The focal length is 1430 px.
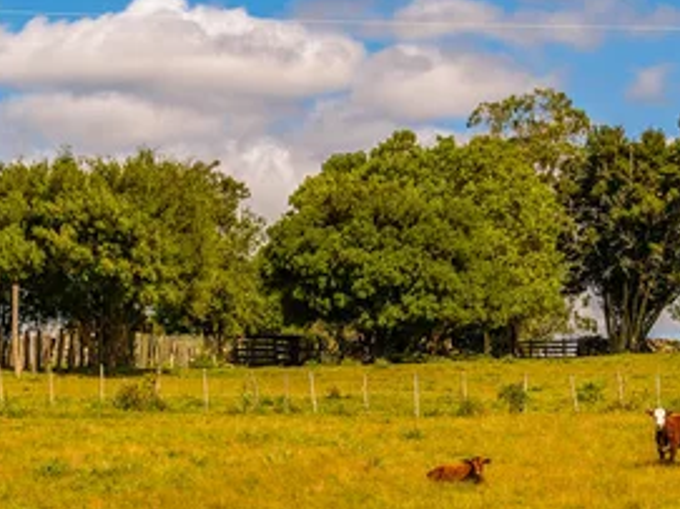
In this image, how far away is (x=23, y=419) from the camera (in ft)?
147

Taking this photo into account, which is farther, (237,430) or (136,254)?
(136,254)

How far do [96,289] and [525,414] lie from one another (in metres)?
39.7

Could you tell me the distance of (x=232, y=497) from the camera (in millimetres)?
26572

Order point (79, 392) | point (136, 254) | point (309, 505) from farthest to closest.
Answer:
1. point (136, 254)
2. point (79, 392)
3. point (309, 505)

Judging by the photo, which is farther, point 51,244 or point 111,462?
point 51,244

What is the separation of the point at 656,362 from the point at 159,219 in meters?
28.5

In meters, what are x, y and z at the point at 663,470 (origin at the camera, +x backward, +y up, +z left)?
(-28.18, -4.32, -6.46)

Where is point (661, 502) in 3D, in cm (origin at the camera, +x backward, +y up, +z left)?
(-2393, -422, -544)

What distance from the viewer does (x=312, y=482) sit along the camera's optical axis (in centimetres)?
2801

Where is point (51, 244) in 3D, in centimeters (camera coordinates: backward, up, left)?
(-7630, 53, 1497)

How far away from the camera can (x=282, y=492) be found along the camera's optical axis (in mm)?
26848

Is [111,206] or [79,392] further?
[111,206]

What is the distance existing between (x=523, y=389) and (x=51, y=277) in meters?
38.4

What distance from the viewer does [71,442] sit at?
3678 cm

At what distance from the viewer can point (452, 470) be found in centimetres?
2784

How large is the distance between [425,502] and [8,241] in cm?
5510

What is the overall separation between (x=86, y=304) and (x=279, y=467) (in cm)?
5184

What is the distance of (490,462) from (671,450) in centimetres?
380

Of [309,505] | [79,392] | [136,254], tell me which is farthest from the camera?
[136,254]

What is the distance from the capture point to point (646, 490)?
25365mm

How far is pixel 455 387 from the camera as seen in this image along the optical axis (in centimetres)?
6100

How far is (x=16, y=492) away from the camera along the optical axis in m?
28.7
